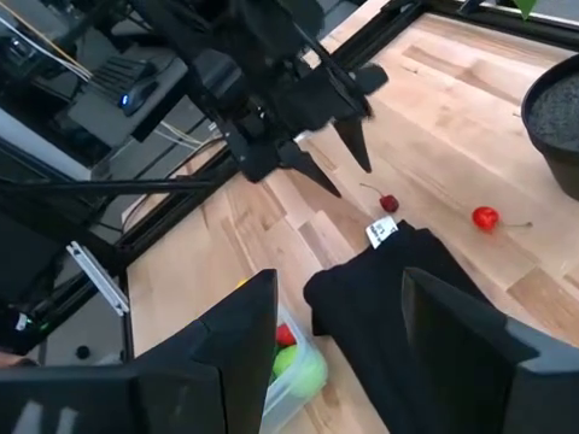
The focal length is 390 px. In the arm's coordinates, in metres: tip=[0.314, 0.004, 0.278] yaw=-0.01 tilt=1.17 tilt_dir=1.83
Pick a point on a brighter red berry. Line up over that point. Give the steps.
Brighter red berry: pixel (484, 217)
Going straight down, the gripper lands: below the image
Error right in the image ≈ 0.036 m
Error up in the image ≈ 0.209 m
Image right, in the arm's axes = (cos(yaw), sin(yaw)) = (cos(-0.01), sin(-0.01)) = (1.000, -0.010)
Image up, in the arm's axes = (-sin(yaw), cos(yaw)) = (0.010, 1.000)
Move = error right * image right + error up * image up = 0.036 * (1.000, -0.010) + 0.209 * (0.010, 1.000) = (0.038, 0.209) m
Target = tip + move = (0.314, 0.004) + (0.038, 0.209) = (0.352, 0.213) m
Length of the move = sqrt(0.038^2 + 0.209^2) = 0.212 m
Already lined up (within 0.02 m)? 0.212 >= 0.02, so no
